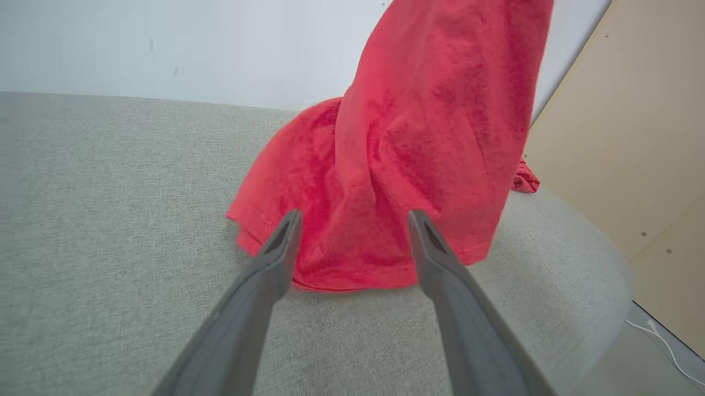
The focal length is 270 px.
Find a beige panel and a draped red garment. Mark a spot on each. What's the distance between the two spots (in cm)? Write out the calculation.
Beige panel: at (633, 137), depth ≈ 77.1 cm
Draped red garment: at (407, 165), depth ≈ 18.2 cm
Offset in the image plane ≈ 84.1 cm
Depth offset = 77.1 - 18.2 = 58.9 cm
Total distance = √(offset in the image plane² + depth offset²) = √(84.1² + 58.9²) = 102.7 cm
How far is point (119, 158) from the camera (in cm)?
22.0
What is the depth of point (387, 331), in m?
0.187
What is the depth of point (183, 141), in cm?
26.5
